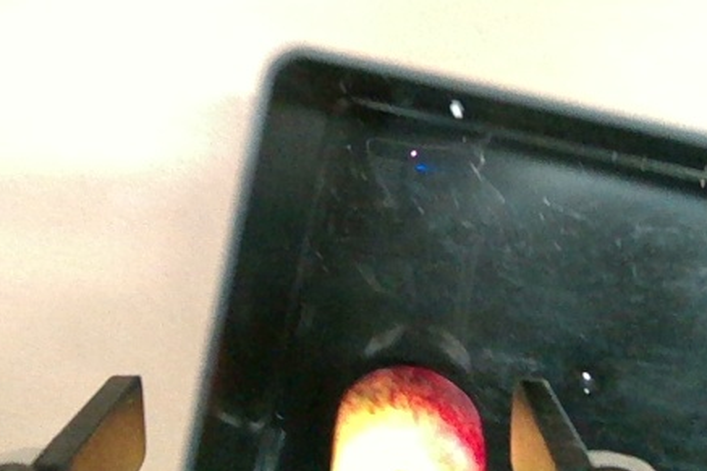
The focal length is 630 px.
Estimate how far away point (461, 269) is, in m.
0.305
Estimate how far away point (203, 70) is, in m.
0.319
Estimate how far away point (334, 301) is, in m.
0.314
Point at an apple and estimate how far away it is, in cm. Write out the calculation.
Pixel: (406, 458)
Edge pixels: (330, 461), (487, 461)
Size in pixels = 487 - 330 = 157 px
Actual size ~ 6.4 cm
Distance = focal length * actual size / size in pixels = 630 * 6.4 / 157 = 25.7 cm
